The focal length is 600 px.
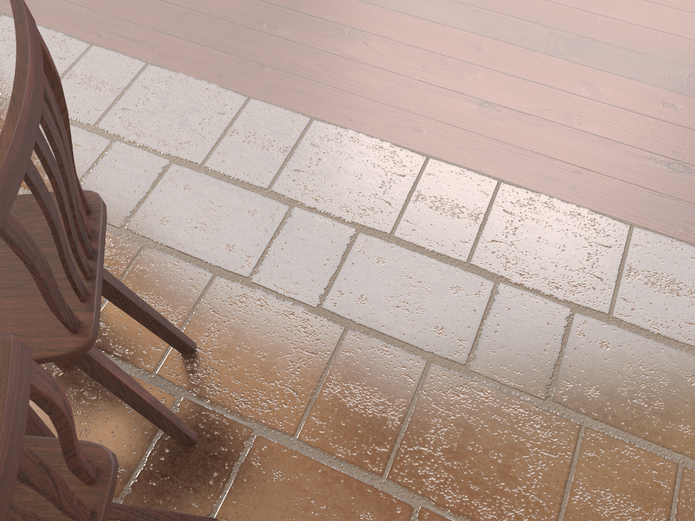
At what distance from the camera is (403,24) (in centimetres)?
284

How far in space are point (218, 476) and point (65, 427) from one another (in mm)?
1128

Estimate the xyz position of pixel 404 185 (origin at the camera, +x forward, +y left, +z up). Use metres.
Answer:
(2.37, -0.22, 0.30)

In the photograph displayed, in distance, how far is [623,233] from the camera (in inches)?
89.0

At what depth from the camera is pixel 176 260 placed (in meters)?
2.20

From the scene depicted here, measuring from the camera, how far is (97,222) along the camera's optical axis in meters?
1.26

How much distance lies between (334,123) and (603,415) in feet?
4.95

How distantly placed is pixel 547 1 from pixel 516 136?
90 centimetres

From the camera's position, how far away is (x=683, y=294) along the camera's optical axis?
214cm

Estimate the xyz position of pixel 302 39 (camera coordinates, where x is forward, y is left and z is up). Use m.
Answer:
(2.78, 0.21, 1.03)

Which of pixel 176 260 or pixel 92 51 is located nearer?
pixel 176 260

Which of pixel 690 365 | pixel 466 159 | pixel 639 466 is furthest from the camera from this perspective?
pixel 466 159

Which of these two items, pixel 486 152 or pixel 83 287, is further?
pixel 486 152

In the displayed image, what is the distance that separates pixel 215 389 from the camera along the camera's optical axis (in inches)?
77.3

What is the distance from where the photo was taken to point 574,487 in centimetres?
181

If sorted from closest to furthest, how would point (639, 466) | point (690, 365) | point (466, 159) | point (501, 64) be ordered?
point (639, 466) < point (690, 365) < point (466, 159) < point (501, 64)

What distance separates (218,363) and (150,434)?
30 centimetres

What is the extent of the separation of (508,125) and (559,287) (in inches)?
30.2

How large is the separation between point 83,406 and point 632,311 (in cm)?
188

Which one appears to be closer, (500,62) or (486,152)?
(486,152)

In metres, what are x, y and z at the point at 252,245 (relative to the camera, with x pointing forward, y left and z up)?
(2.23, 0.35, 0.05)

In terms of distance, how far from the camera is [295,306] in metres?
2.11

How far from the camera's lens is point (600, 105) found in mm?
2583
